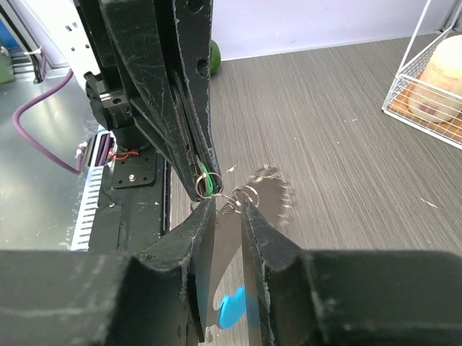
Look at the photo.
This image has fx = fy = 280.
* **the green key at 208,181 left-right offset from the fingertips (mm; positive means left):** +12
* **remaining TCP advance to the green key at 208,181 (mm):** 28
